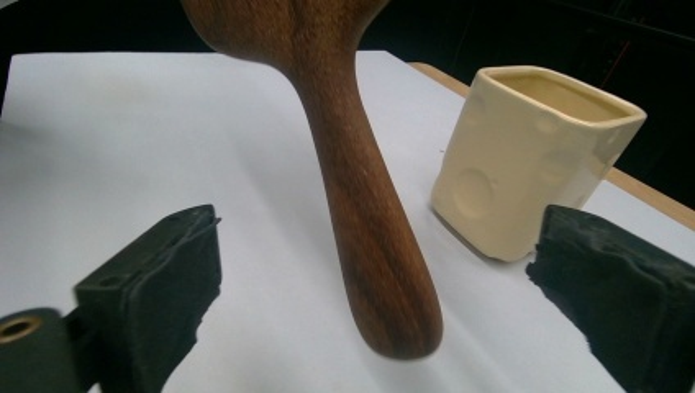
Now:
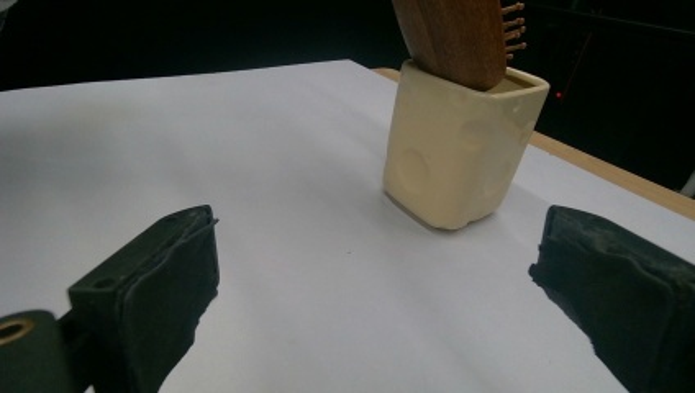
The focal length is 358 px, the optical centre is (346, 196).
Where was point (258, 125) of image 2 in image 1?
[292, 117]
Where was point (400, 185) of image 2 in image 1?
[453, 206]
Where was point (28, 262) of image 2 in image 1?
[44, 262]
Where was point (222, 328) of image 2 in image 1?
[258, 363]
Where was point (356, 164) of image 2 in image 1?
[398, 172]
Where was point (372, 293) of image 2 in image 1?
hidden
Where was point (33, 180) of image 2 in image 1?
[52, 162]
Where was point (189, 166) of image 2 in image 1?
[219, 159]
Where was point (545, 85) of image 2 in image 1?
[641, 115]
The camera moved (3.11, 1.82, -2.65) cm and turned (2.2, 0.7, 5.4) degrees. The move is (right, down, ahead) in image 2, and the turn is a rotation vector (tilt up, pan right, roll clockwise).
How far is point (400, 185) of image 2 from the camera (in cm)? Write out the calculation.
In image 1: (453, 206)
Lens distortion: small
Without the rotation = (453, 206) rotated by (-2.2, -0.7, -5.4) degrees = (450, 210)
Shift in x = 450 - 400 = 50 px
Pixels from centre = 450 - 346 = 104 px
Depth = (focal length × move right - pixels from centre × move ahead) / shift = (358 × 3.11 - 104 × (-2.65)) / 50 = (1113.38 - (-275.6)) / 50 = 1388.98 / 50 = 27.8 cm
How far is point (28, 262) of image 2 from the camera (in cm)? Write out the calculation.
In image 1: (44, 262)
Lens distortion: small
Without the rotation = (44, 262) rotated by (-2.2, -0.7, -5.4) degrees = (42, 306)
Shift in y = 306 - 262 = 44 px
Pixels from centre = 306 - 196 = 110 px
Depth = (focal length × move down - pixels from centre × move ahead) / shift = (358 × 1.82 - 110 × (-2.65)) / 44 = (651.56 - (-291.5)) / 44 = 943.06 / 44 = 21.4 cm
